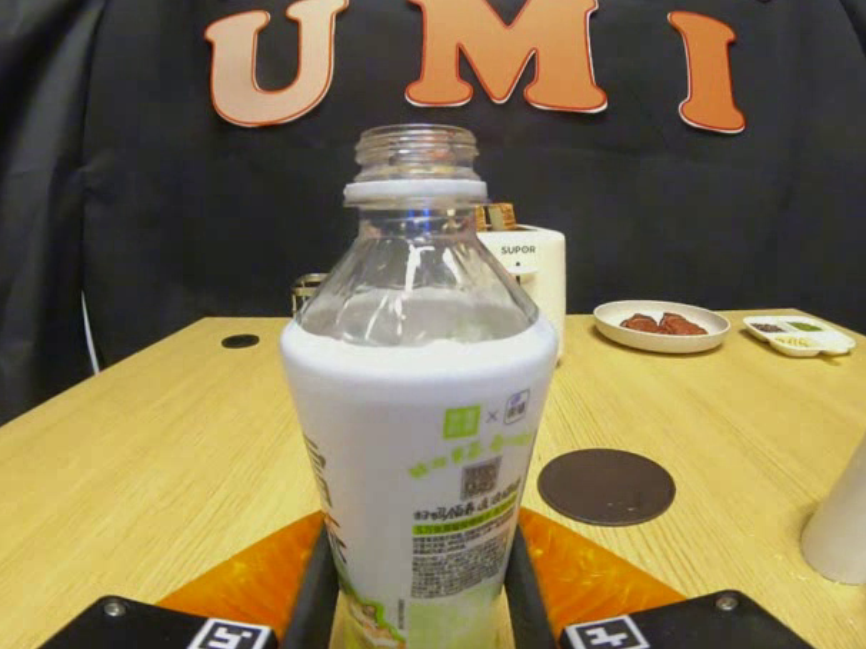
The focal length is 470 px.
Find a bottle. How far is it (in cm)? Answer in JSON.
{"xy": [420, 338], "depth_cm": 8.1}
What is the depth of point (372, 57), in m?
0.685
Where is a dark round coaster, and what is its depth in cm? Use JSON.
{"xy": [612, 488], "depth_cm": 26.8}
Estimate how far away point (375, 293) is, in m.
0.087
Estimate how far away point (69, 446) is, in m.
0.292
